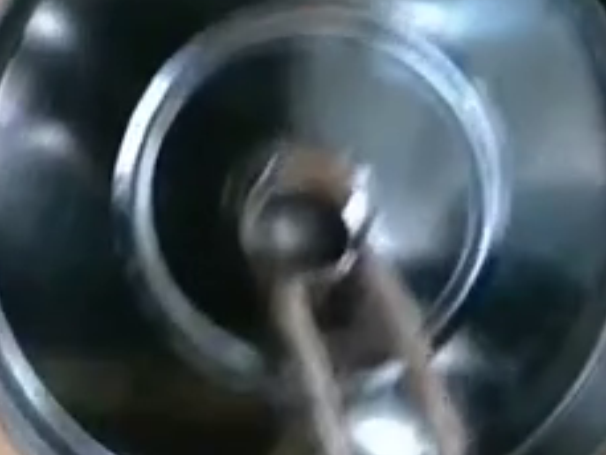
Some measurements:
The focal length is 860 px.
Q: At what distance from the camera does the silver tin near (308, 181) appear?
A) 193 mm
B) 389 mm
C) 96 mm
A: C)
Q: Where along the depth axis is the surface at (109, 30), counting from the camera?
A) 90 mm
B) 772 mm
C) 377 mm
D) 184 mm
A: A)
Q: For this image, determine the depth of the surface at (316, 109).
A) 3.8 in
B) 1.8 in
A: A)
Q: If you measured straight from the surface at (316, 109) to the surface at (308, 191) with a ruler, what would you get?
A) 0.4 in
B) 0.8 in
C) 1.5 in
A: A)
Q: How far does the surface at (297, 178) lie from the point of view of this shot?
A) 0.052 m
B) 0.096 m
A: B)
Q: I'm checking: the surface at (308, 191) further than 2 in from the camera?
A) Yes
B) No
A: A)
